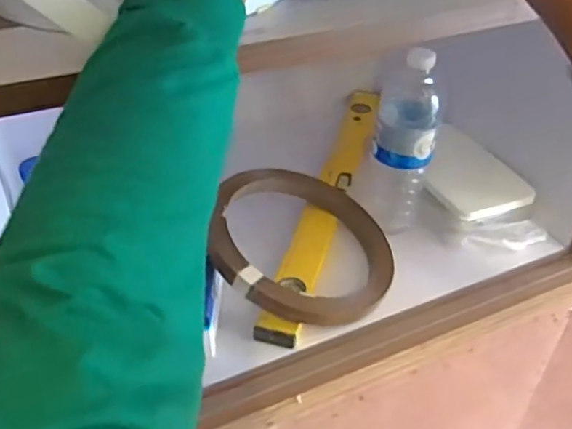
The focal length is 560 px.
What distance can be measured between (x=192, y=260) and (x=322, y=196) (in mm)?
447

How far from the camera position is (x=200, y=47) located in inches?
11.99

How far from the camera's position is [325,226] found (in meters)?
0.759

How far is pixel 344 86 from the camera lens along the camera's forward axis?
1035 millimetres

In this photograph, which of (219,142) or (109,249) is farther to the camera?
(219,142)

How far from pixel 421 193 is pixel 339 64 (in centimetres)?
36.6

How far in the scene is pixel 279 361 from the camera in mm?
613

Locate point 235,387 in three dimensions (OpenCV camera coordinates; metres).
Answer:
(-0.053, 0.184, 0.595)

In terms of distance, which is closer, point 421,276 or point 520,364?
point 421,276

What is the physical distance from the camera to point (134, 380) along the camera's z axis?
0.768ft

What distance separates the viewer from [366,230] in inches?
29.24

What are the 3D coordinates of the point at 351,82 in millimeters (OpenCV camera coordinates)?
(121, -244, 1035)

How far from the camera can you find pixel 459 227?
29.22 inches

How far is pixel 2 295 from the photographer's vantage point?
0.811 feet

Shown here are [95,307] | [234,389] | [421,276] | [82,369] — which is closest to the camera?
[82,369]

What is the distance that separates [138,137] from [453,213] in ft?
1.816

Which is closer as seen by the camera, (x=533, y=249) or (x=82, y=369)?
(x=82, y=369)

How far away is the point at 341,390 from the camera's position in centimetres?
64.6

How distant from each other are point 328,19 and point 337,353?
60.8cm

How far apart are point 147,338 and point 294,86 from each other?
0.799m

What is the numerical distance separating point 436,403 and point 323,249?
0.885 ft

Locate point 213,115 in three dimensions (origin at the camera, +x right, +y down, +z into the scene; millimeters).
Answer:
(-42, -58, 326)

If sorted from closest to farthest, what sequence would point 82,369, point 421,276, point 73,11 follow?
point 82,369
point 73,11
point 421,276
